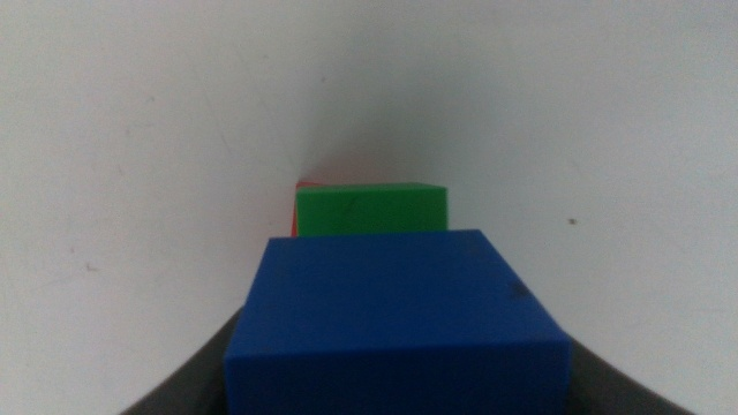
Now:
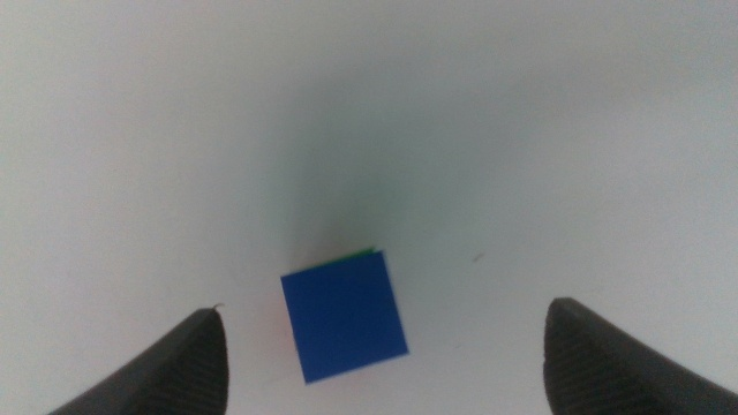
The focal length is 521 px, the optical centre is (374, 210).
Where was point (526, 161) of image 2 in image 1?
[699, 93]
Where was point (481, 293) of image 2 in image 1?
[555, 262]
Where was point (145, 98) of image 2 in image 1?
out of view
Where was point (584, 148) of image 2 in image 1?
out of view
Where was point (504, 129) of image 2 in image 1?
[688, 32]
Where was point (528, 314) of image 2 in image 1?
[608, 310]
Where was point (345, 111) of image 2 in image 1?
out of view
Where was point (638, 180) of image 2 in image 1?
out of view
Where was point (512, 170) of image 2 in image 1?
[674, 99]
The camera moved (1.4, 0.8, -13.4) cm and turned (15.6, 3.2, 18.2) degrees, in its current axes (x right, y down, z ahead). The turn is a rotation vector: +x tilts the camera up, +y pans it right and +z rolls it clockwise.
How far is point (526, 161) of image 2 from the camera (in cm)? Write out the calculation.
Match in image 1: (699, 93)
Lens distortion: small
Without the rotation = (699, 93) rotated by (-15.6, -3.2, -18.2) degrees = (620, 152)
Parallax in x = 620 − 526 = 94 px
Pixels from centre = 620 − 374 = 246 px
Depth = (focal length × move right − pixels from centre × move ahead) / parallax = (521 × 1.4 − 246 × (-13.4)) / 94 = (729.4 − (-3296.4)) / 94 = 4025.8 / 94 = 42.8 cm
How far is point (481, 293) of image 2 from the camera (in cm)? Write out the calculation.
Match in image 1: (555, 262)
Lens distortion: small
Without the rotation = (555, 262) rotated by (-15.6, -3.2, -18.2) degrees = (562, 349)
Parallax in x = 562 − 481 = 81 px
Pixels from centre = 562 − 374 = 188 px
Depth = (focal length × move right − pixels from centre × move ahead) / parallax = (521 × 1.4 − 188 × (-13.4)) / 81 = (729.4 − (-2519.2)) / 81 = 3248.6 / 81 = 40.1 cm
